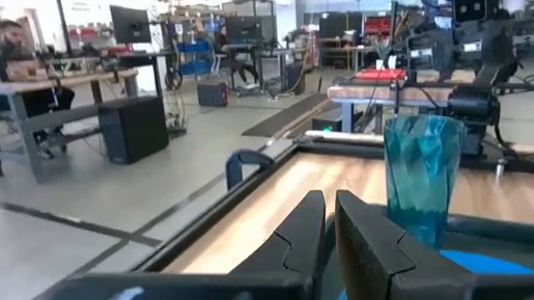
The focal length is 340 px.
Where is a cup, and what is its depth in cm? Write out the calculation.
Location: (424, 138)
Opposite edges: (386, 171), (453, 185)
Span in the image = sqrt((453 - 386)^2 + (185 - 171)^2) = 68 px
Physical span: about 7.8 cm
Depth = focal length * physical span / span in the image = 340 * 7.8 / 68 = 39.0 cm
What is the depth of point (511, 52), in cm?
46.8
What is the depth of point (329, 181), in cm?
63.3
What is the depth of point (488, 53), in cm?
46.3
